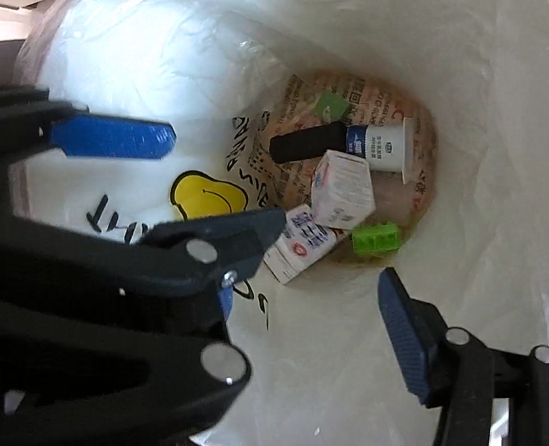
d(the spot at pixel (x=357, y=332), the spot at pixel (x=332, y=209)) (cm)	12.4
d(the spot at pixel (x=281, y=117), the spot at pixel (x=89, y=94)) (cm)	23.5
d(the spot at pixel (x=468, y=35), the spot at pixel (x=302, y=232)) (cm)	20.7
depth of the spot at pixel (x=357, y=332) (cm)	19.0
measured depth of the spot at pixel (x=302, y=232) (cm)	27.7
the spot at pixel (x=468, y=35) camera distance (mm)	97
